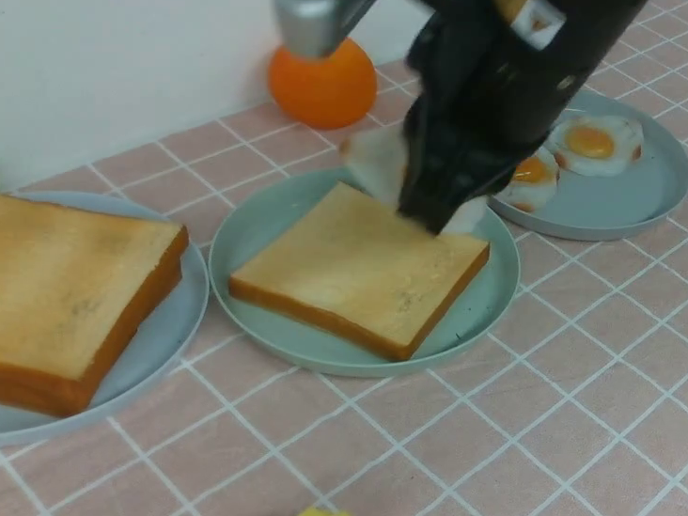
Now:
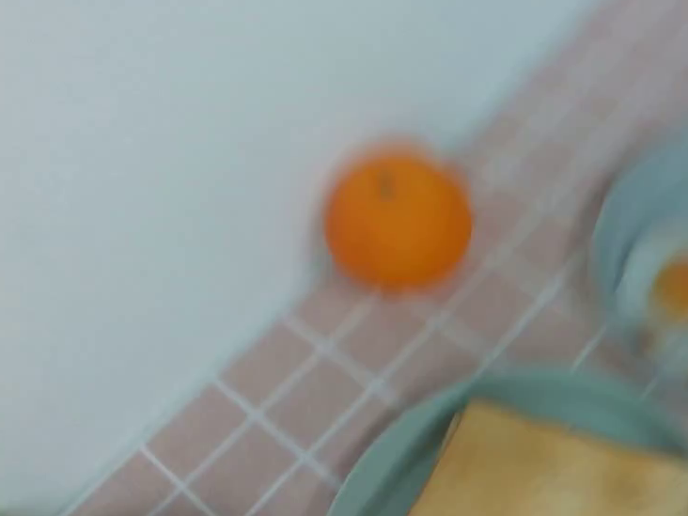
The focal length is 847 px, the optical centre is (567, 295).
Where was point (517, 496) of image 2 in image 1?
[376, 215]
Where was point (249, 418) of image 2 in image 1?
[179, 166]
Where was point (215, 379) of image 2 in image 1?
[157, 141]
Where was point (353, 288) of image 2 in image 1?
[275, 115]
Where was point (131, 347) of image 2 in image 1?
[108, 88]
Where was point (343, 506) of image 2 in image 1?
[244, 216]
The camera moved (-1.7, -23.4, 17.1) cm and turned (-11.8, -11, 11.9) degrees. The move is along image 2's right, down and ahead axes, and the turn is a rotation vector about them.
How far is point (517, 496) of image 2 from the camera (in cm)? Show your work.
Match in image 1: (376, 215)
Lens distortion: small
With the camera's turn undone = (376, 215) rotated by (11.8, 11, -11.9) degrees = (507, 64)
Disparity in y = 64 - 496 = -432 px
Pixels from centre = 64 - 295 = -231 px
Depth = (focal length × move down - pixels from centre × move ahead) / disparity = (847 × (-23.4) - (-231) × 17.1) / (-432) = (-19819.8 - (-3950.1)) / (-432) = -15869.7 / (-432) = 36.7 cm
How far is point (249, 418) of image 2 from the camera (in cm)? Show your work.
Match in image 1: (179, 166)
Lens distortion: small
With the camera's turn undone = (179, 166) rotated by (11.8, 11, -11.9) degrees = (314, 62)
Disparity in y = 62 - 418 = -356 px
Pixels from centre = 62 - 295 = -233 px
Depth = (focal length × move down - pixels from centre × move ahead) / disparity = (847 × (-23.4) - (-233) × 17.1) / (-356) = (-19819.8 - (-3984.3)) / (-356) = -15835.5 / (-356) = 44.5 cm
